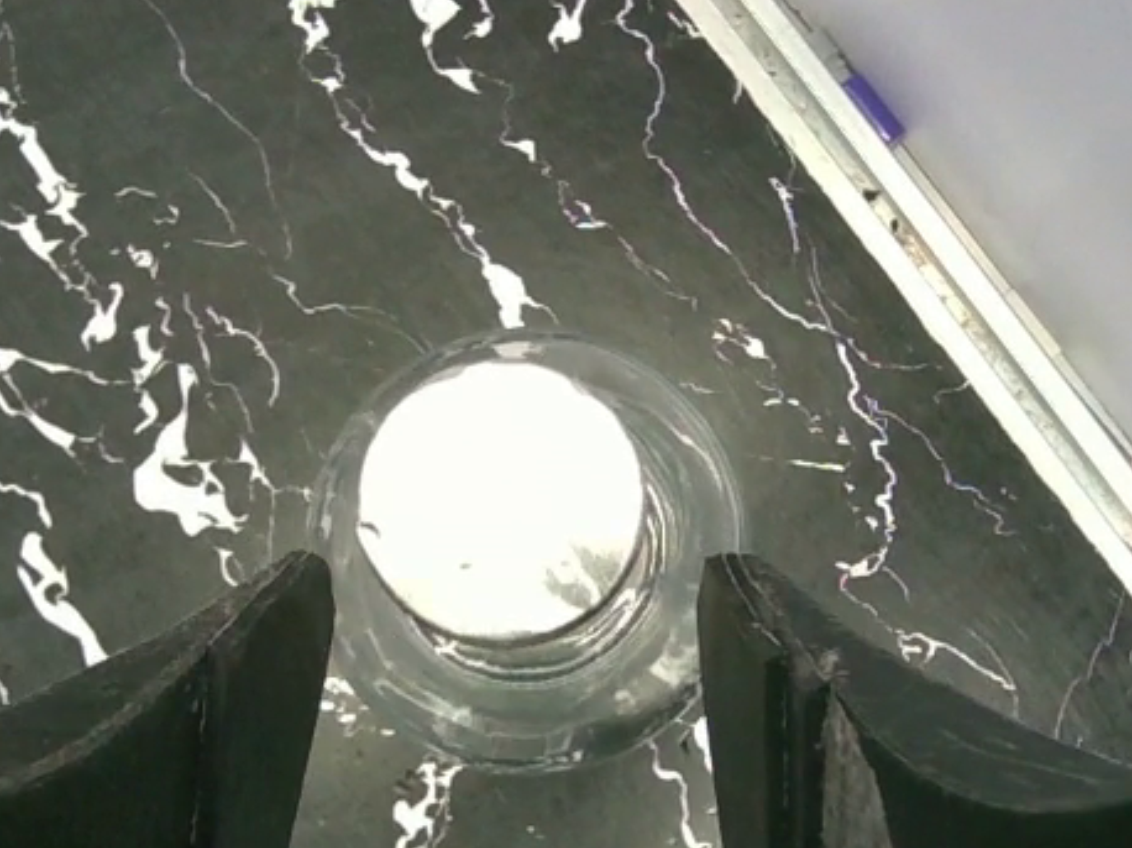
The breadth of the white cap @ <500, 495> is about 3.1 centimetres.
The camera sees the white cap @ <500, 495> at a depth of 12.0 centimetres.
